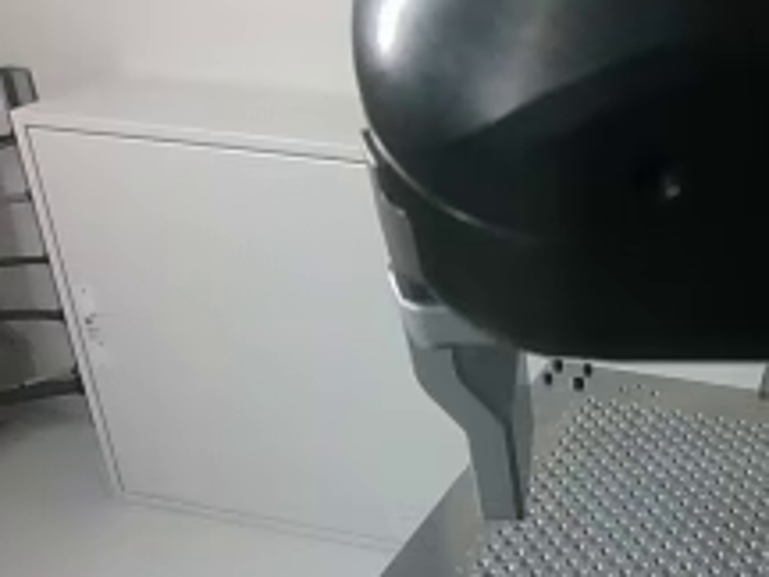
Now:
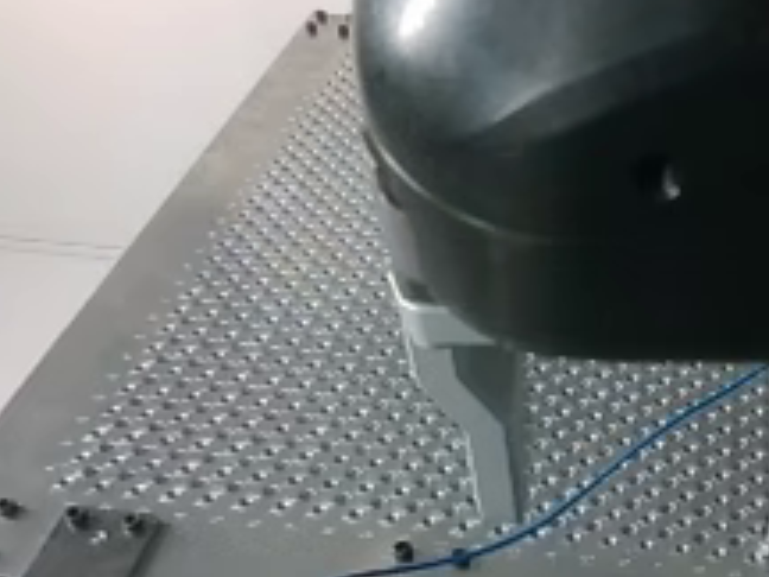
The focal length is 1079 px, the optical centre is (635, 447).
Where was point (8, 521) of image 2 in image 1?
out of view
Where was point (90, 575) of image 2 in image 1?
out of view
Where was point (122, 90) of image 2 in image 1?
[359, 389]
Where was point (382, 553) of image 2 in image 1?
out of view
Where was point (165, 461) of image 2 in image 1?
out of view
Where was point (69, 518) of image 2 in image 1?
out of view
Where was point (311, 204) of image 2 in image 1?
out of view
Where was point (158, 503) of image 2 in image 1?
out of view
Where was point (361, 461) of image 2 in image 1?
out of view
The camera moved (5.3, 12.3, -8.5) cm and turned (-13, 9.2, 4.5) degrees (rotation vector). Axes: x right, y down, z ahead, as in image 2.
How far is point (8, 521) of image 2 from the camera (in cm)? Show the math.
In image 1: out of view, so can't triangulate
Depth ≈ 57.2 cm
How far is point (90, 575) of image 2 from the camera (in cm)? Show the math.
In image 1: out of view, so can't triangulate
Depth ≈ 54.5 cm
